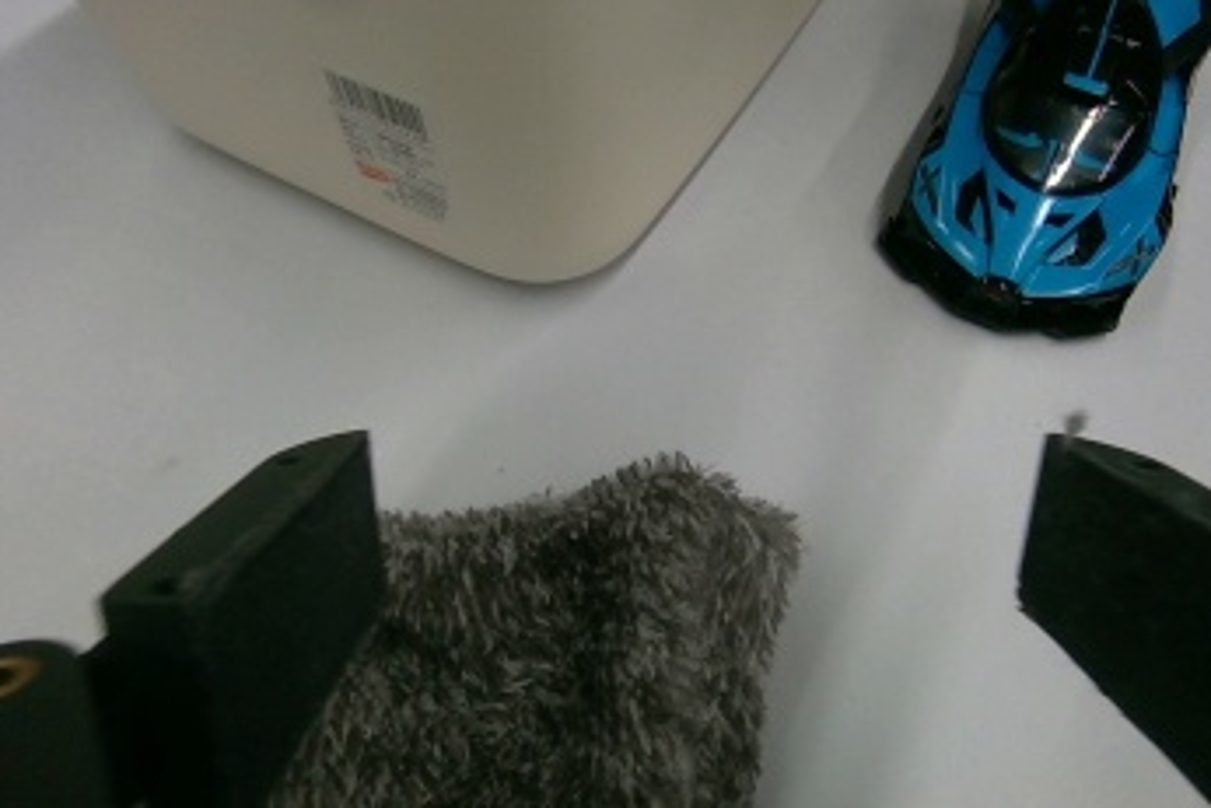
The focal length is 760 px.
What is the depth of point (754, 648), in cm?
14.3
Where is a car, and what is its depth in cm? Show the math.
Position in the image: (1027, 225)
Opposite edges: (950, 92), (1174, 191)
Size in the image = √((1174 − 950)² + (191 − 92)²) = 245 px
Actual size ≈ 6.5 cm
Distance from the camera = focal length × actual size / size in the image = 760 × 6.5 / 245 = 20.2 cm
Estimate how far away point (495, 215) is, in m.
0.180
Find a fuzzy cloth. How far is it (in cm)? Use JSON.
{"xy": [544, 708], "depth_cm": 12.7}
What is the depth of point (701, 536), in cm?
12.9
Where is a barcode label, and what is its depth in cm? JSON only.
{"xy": [358, 96], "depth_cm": 16.3}
